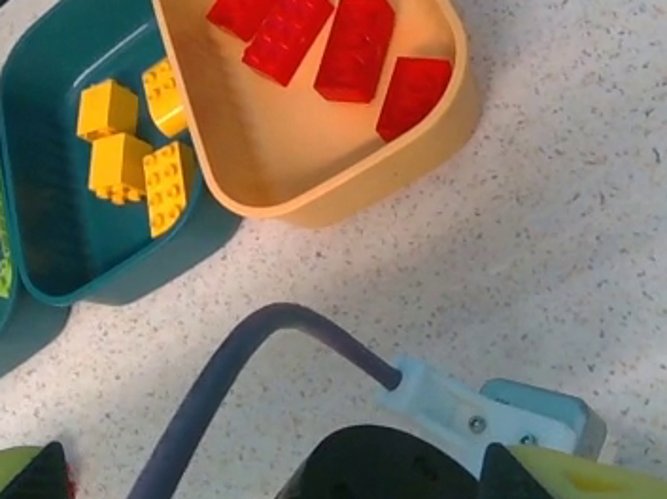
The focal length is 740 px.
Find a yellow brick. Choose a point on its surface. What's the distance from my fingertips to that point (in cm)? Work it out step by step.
Where the fingertips would meet: at (272, 482), depth: about 9.3 cm
Yellow brick: at (104, 104), depth: about 55.1 cm
Forward = object depth - fingertip depth = 55.1 - 9.3 = 45.8 cm
Right of the fingertips: about -11.8 cm
Down from the fingertips: about -11.1 cm
Straight-line distance = sqrt(forward^2 + right^2 + down^2) = sqrt(45.8^2 + (-11.8)^2 + (-11.1)^2) = 48.6 cm
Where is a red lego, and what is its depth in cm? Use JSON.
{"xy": [361, 31], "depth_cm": 44.9}
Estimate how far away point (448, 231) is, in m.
0.41
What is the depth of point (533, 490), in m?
0.08
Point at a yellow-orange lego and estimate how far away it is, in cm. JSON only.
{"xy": [172, 163], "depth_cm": 51.2}
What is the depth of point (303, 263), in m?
0.46
